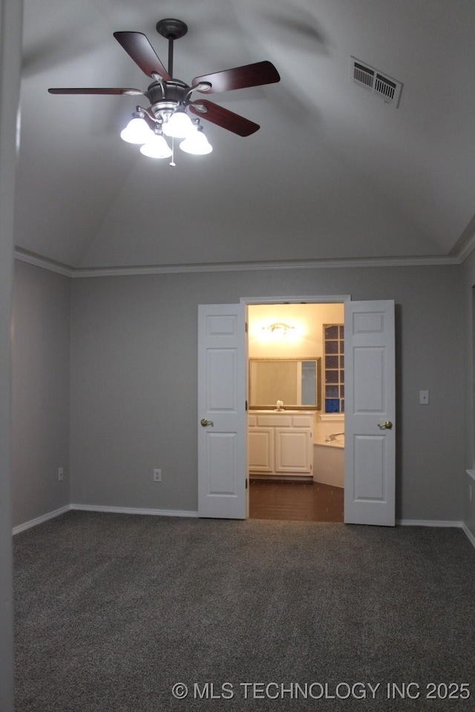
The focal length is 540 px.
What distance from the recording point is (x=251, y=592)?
3545 millimetres

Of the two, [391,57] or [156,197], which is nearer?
[391,57]

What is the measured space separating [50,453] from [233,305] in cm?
234

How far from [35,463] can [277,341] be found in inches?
160

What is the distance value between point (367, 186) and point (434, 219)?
2.07ft

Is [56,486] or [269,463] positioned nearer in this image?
[56,486]

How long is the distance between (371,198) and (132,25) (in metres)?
2.42

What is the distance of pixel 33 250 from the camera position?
4.91 meters

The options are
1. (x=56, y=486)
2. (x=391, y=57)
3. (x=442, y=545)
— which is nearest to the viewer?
(x=391, y=57)

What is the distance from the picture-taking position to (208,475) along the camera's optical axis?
17.6 feet

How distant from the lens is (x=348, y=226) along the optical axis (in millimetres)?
4945

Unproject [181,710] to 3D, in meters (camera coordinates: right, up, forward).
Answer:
(-0.24, -1.51, 2.31)

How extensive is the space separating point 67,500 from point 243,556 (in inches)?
91.5

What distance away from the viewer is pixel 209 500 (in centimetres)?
534

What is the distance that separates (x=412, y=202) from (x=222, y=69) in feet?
6.02

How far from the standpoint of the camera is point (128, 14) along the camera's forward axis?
3049mm

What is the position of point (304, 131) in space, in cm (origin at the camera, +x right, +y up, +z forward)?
(50, 169, 406)

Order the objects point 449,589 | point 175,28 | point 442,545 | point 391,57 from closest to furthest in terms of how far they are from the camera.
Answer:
1. point 391,57
2. point 175,28
3. point 449,589
4. point 442,545

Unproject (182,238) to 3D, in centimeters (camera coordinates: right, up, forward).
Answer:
(-53, 114, 523)

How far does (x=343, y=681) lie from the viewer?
8.21ft

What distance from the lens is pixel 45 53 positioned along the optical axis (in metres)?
3.16

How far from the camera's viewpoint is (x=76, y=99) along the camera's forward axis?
3564mm
